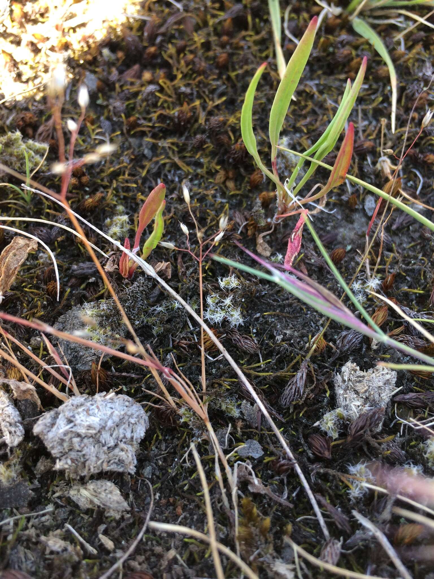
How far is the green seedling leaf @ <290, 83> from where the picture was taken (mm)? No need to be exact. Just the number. 66
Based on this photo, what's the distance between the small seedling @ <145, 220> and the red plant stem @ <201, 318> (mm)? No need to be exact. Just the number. 15
